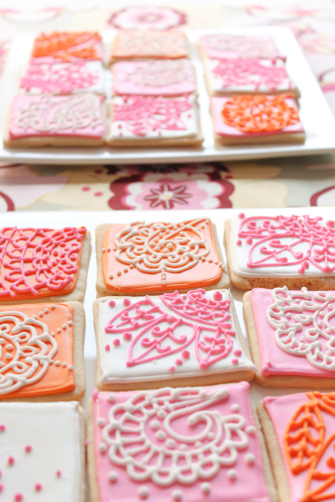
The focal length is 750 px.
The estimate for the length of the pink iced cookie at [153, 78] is 0.061 meters.
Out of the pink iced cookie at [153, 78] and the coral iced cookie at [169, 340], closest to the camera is the coral iced cookie.
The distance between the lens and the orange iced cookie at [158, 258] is 0.412 meters.
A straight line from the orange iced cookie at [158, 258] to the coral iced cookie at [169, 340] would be 0.055 meters long.
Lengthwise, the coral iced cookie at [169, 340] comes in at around 0.073 meters.
